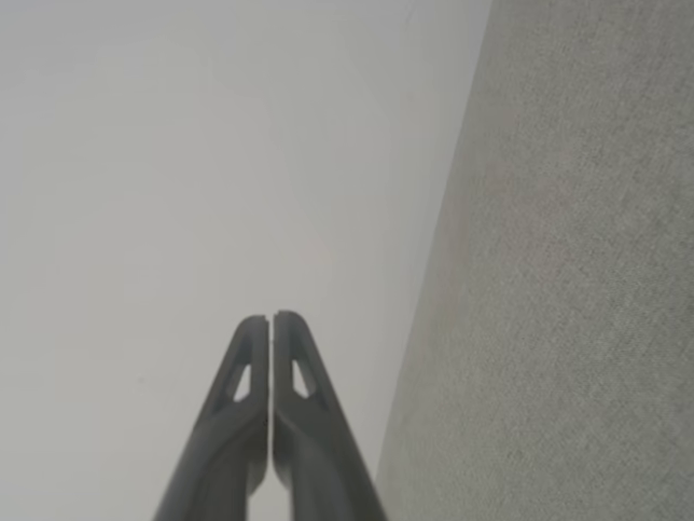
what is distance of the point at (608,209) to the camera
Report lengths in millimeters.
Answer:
About 226 millimeters.
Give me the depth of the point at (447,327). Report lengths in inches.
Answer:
About 16.0 inches.
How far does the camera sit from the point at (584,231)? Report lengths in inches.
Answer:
About 9.5 inches.
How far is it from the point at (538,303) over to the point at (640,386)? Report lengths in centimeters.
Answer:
About 7.2 centimeters.
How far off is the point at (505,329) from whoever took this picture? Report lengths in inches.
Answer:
About 12.2 inches.
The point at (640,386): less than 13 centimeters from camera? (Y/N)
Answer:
N.
